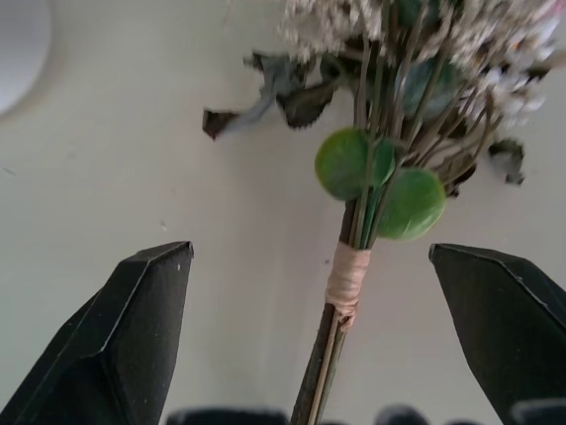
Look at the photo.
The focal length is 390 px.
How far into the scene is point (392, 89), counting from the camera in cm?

12.8

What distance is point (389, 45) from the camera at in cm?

12.5

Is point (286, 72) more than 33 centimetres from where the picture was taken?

no

